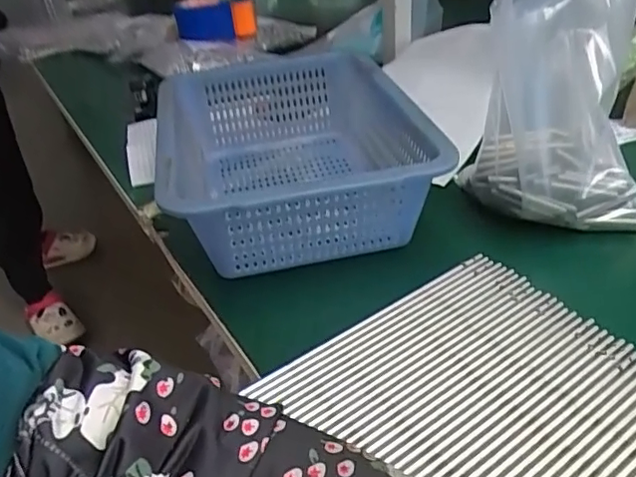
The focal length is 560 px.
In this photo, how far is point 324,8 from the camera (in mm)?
1490

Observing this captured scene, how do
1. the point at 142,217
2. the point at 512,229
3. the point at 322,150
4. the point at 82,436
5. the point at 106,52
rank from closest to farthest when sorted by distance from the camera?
1. the point at 82,436
2. the point at 512,229
3. the point at 142,217
4. the point at 322,150
5. the point at 106,52

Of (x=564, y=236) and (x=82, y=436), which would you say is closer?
(x=82, y=436)

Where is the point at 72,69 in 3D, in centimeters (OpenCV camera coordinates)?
(-54.9, -37.7, 124.9)

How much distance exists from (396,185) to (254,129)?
0.307 metres

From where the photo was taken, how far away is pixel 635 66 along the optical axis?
71.0 centimetres

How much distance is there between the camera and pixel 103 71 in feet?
3.847

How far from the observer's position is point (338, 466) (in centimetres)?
21.9

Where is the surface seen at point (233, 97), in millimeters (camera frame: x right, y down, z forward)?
(-97, -163, 646)

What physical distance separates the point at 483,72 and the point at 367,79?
13.9 cm

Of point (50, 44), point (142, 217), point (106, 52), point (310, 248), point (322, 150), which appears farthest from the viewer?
point (50, 44)

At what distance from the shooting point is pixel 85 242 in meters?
1.907

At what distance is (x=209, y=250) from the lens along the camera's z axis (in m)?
0.445

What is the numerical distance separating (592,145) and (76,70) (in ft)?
3.691

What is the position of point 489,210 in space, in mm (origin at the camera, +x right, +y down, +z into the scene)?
(159, -26, 518)

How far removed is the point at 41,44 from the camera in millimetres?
1301

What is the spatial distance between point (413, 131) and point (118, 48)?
0.872m

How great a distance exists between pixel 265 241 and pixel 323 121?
283 mm

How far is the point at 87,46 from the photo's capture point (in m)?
1.199

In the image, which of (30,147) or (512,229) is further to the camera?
(30,147)

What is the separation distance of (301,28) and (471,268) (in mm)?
774

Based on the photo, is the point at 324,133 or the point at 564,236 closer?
the point at 564,236

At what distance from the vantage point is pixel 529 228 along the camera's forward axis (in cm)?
50.7
